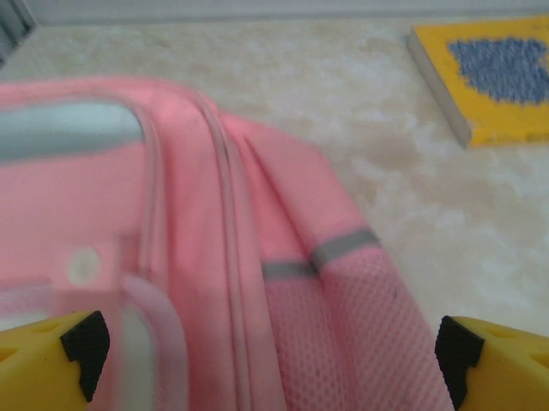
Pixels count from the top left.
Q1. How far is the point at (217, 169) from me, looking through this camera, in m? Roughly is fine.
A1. 0.15 meters

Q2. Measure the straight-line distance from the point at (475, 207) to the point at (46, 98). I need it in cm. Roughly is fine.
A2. 25 centimeters

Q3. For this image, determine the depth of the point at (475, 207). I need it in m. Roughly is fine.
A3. 0.21 meters

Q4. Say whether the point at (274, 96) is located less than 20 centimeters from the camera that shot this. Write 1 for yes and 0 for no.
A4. 0

